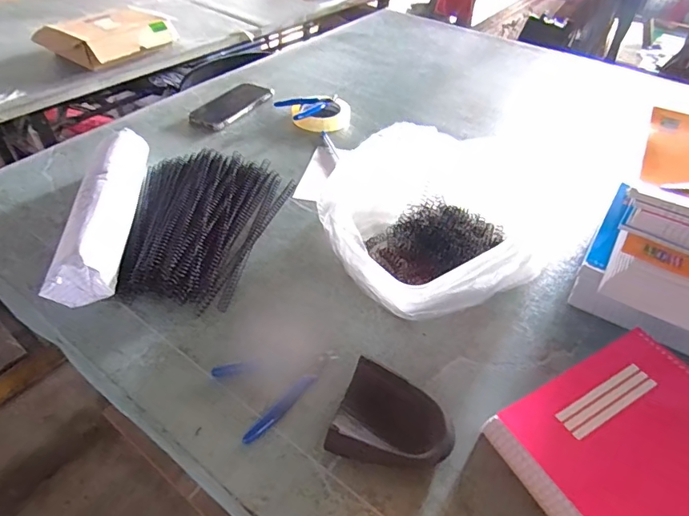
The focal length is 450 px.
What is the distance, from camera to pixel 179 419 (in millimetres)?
434

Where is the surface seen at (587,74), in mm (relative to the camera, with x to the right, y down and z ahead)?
(610, -461, 1139)

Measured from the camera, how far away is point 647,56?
88.95 inches

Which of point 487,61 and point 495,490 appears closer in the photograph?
point 495,490

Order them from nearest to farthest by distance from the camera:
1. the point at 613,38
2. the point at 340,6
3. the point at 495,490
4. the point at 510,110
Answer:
the point at 495,490
the point at 510,110
the point at 613,38
the point at 340,6

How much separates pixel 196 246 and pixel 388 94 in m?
0.615

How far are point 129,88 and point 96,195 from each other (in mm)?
1099

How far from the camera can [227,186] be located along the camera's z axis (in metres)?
0.669

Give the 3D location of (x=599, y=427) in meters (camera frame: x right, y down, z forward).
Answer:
(0.224, 0.149, 0.399)

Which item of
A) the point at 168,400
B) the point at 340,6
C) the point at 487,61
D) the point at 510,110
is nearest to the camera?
the point at 168,400

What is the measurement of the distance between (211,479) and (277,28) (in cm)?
170.7

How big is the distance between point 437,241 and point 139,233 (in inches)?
15.42

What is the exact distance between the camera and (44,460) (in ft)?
4.232

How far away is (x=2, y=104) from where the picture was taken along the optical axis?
114.5 cm

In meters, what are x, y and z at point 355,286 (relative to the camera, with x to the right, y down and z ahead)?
(0.013, 0.035, 0.565)

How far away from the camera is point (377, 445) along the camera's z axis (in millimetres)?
395

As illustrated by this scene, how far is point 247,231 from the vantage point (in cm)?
62.3

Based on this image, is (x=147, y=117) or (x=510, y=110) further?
(x=510, y=110)

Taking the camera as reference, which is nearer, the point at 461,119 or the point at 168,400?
the point at 168,400

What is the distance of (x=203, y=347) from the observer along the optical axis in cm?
49.2

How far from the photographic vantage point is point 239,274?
1.857 ft

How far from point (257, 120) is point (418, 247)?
458 millimetres

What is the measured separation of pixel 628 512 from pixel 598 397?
0.096 m
